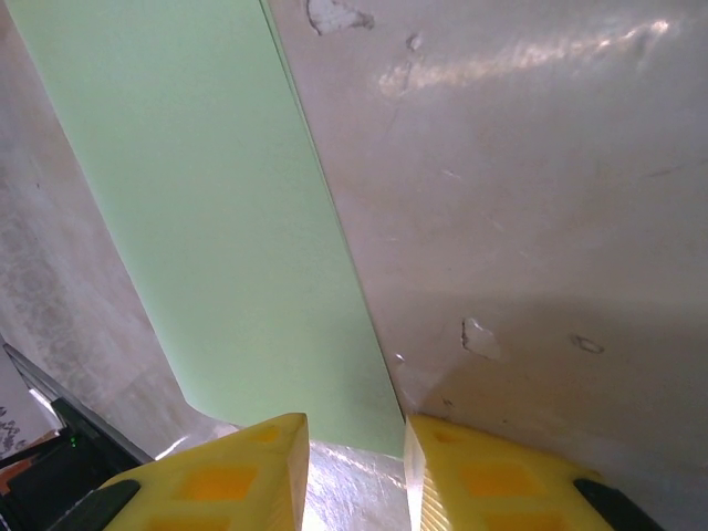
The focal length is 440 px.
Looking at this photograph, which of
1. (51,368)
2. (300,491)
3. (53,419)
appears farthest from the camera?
(53,419)

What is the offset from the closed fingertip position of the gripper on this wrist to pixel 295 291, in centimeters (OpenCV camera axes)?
(-1.4, -3.1, 0.4)

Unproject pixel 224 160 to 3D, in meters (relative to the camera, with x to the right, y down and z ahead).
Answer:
(-0.028, -0.023, 0.093)

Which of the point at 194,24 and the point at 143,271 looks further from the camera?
the point at 143,271

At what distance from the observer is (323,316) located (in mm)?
95

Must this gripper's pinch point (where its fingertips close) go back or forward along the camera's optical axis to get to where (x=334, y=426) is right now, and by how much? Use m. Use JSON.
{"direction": "forward", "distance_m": 0.019}

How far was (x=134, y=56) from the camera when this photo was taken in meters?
0.097

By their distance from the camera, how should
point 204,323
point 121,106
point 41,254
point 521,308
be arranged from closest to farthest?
point 521,308 → point 121,106 → point 204,323 → point 41,254

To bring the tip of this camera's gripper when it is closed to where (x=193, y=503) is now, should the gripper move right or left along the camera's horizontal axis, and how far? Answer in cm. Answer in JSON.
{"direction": "left", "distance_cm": 2.3}

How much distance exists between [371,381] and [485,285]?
0.128 ft

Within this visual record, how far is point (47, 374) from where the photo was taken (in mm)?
432

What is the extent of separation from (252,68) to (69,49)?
7.3 centimetres

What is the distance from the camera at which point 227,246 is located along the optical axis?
10.7 cm

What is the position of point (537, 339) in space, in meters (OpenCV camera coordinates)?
(0.027, 0.010, 0.064)

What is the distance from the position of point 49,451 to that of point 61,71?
0.377 metres

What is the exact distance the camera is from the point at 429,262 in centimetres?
7.0

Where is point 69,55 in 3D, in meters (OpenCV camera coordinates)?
(-0.077, -0.058, 0.116)

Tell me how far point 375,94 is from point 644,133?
0.035 m

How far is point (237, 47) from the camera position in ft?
0.250

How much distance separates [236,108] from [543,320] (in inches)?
2.61

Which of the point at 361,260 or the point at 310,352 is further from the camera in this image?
the point at 310,352

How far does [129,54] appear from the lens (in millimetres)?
98

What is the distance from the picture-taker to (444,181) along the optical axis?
62 mm

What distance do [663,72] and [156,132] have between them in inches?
3.99

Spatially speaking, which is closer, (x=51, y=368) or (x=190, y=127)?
(x=190, y=127)

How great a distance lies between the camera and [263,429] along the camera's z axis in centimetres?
8.2

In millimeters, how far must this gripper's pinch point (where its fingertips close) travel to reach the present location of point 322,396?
19
